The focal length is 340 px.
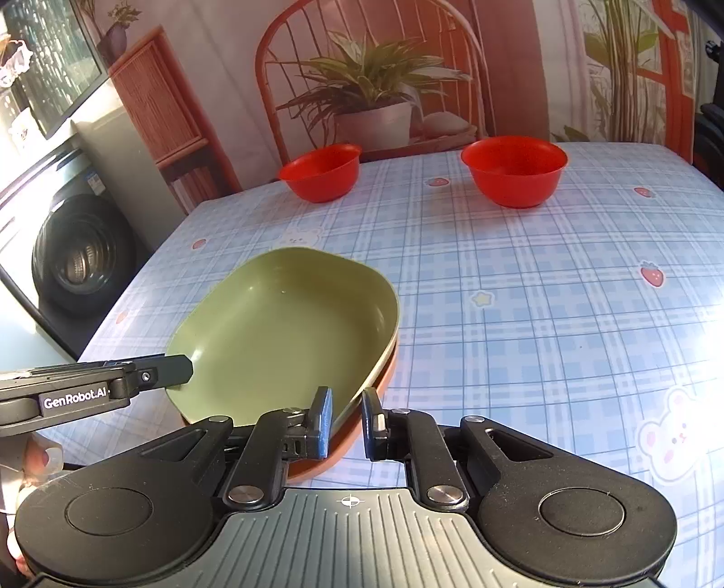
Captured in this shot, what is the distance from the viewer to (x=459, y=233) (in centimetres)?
31.3

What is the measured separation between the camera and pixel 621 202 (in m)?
0.27

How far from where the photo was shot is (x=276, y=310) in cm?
23.8

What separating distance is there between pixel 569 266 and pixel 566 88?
47.1 cm

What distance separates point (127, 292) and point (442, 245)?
1.567 ft

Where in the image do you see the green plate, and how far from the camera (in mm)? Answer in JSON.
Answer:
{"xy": [281, 335], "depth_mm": 225}

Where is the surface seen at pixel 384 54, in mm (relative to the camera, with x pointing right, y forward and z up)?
(59, 454, 451)

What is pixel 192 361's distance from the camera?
215mm

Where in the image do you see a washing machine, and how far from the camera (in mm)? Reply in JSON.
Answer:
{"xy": [77, 253], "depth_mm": 1017}

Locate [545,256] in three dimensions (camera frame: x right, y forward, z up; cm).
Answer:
(17.1, 25.7, 5.1)

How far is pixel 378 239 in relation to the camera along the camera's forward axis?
1.135 feet

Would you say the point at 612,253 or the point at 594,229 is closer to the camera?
the point at 612,253

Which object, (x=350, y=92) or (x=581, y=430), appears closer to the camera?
(x=581, y=430)

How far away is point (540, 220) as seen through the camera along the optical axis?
291mm

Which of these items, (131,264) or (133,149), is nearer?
(133,149)

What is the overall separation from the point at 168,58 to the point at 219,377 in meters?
0.68

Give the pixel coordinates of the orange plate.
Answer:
(354, 431)

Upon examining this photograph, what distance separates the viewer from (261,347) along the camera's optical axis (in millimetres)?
223

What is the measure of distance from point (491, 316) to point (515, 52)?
0.52m

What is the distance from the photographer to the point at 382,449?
0.09 m
